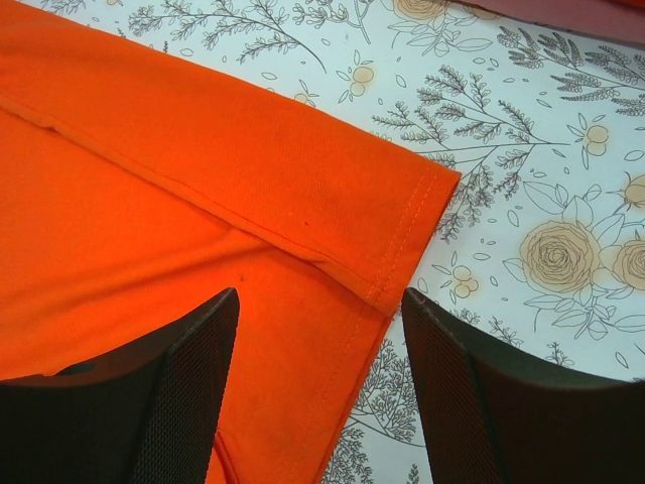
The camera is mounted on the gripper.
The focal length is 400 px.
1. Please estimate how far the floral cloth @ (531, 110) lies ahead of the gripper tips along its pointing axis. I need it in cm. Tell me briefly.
The gripper's remaining advance to be level with the floral cloth @ (531, 110) is 12.4 centimetres.
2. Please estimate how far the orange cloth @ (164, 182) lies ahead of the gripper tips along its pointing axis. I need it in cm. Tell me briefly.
The gripper's remaining advance to be level with the orange cloth @ (164, 182) is 12.0 centimetres.
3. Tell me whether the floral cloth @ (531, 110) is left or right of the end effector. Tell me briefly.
From the hand's current position, the floral cloth @ (531, 110) is to the right.
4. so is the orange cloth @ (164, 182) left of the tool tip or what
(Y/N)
Y
